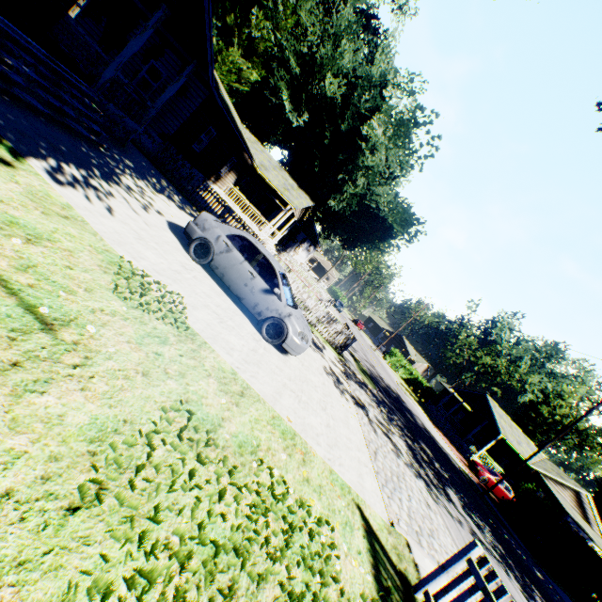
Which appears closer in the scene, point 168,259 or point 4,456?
point 4,456

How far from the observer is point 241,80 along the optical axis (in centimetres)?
2950

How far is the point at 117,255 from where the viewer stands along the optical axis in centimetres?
520

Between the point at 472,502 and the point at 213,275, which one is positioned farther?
the point at 472,502

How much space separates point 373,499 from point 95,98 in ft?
43.9

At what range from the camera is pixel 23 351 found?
2.62 meters

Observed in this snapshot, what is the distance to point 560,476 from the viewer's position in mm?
30562

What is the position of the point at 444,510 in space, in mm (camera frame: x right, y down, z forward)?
(4598, 6709, 9648)

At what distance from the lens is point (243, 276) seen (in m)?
8.16

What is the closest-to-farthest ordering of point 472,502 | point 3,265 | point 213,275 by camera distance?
point 3,265 < point 213,275 < point 472,502

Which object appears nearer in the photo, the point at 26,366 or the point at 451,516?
the point at 26,366

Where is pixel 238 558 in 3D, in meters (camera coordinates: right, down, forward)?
(-0.57, 2.35, 2.74)

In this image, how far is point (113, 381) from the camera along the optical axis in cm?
313

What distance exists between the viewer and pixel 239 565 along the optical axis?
2.71m

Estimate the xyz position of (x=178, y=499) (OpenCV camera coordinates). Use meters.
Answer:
(-1.11, 1.79, 2.73)

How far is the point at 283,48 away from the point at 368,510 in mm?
35043

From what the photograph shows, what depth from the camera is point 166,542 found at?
7.80 ft

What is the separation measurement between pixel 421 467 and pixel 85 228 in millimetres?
13292

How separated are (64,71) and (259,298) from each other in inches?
328

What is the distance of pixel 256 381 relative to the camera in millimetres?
5832

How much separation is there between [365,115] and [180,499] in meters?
32.8

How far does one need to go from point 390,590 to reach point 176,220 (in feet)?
34.9

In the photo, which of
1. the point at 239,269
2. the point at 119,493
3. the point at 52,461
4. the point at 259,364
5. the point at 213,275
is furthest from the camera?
the point at 213,275
